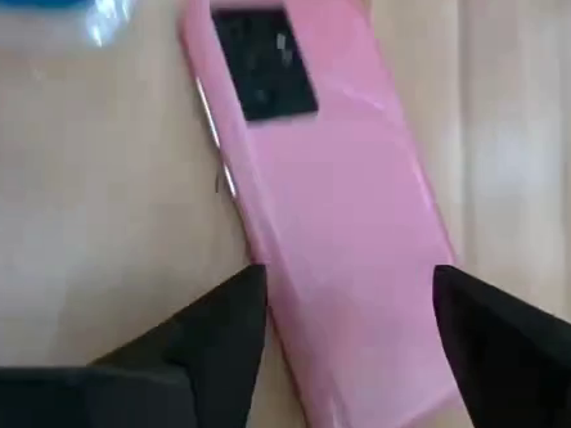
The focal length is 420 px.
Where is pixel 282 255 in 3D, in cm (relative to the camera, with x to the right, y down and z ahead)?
(-0.1, 1.2, 11.8)

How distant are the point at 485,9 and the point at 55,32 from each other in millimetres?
187

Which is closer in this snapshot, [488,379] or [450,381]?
[488,379]

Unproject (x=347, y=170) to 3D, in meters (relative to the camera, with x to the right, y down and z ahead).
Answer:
(0.020, -0.014, 0.131)

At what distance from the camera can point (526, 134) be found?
18.6 centimetres

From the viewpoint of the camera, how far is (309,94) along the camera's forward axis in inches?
5.20

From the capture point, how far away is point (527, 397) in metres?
0.064

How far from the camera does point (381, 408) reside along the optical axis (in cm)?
11.8

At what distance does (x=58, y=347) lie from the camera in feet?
0.336

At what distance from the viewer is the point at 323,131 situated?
0.131 metres

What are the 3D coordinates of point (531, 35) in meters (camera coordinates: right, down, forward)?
(0.129, -0.094, 0.207)

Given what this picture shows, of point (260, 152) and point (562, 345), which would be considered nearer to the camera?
point (562, 345)

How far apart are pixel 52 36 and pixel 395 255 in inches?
4.62

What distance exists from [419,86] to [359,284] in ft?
0.297

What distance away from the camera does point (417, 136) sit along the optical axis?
0.523ft

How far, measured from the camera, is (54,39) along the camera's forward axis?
0.385 feet

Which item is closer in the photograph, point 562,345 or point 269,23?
point 562,345

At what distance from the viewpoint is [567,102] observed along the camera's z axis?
20.5 centimetres

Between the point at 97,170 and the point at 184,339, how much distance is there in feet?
0.219

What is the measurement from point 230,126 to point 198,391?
0.259 ft
